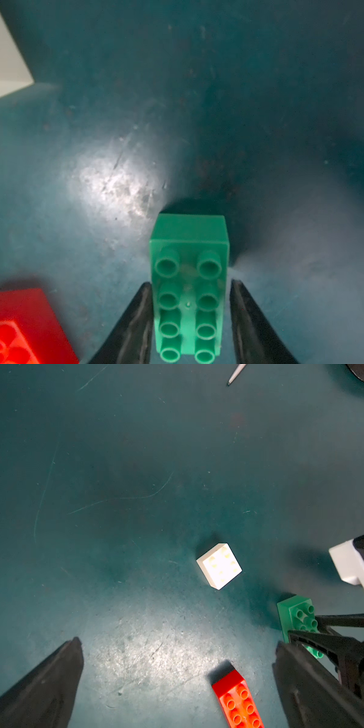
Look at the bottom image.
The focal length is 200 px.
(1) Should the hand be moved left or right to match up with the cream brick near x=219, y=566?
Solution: right
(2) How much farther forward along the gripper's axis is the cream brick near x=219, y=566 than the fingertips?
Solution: 0.104 metres
